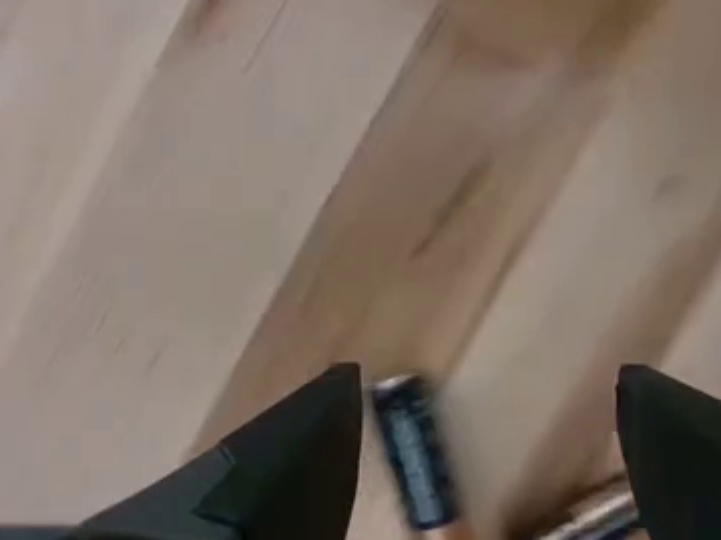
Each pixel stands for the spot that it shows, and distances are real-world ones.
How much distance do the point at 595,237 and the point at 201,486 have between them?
0.354 ft

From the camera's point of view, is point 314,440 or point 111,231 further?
point 111,231

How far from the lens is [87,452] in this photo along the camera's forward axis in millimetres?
150

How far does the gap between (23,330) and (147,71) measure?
0.199ft

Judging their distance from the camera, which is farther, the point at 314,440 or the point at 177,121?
the point at 177,121

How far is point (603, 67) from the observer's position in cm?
13.9

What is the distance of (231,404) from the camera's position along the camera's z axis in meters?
0.15

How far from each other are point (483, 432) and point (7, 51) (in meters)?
0.13

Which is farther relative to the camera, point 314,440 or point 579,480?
point 579,480

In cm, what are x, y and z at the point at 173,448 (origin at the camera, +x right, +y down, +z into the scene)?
(-4.1, 4.0, 15.0)

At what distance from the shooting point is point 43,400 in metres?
0.15

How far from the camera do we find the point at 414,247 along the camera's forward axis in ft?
0.47

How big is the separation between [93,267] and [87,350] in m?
0.02

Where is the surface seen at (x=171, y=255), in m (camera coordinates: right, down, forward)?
(-0.040, -0.003, 0.144)

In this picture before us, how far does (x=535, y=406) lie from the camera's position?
0.15 metres

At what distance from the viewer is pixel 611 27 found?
0.451 feet

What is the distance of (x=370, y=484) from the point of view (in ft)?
0.50

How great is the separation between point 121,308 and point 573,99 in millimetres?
108

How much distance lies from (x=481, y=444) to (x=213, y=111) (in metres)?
0.10

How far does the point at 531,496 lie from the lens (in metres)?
0.15

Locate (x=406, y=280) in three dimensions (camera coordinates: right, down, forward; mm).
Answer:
(11, 2, 145)
